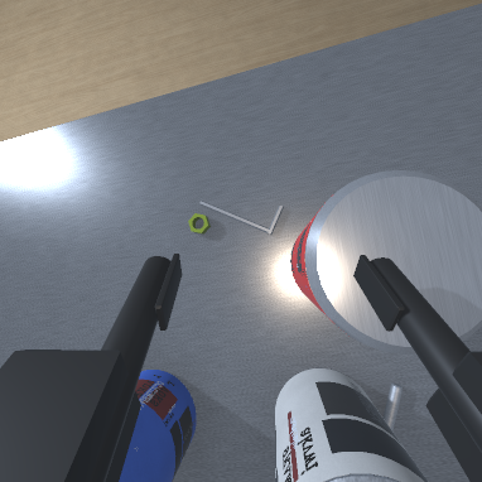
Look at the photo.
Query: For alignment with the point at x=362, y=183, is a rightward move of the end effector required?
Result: Yep
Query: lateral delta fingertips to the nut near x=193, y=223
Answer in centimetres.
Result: 4.9 cm to the left.
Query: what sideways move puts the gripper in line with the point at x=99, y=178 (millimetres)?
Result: It's 146 mm to the left.
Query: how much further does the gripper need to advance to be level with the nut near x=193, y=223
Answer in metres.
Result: Roughly 0.124 m.
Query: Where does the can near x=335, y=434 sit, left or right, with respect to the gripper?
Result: The answer is right.
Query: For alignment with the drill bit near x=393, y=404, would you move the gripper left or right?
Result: Confirmed: right.
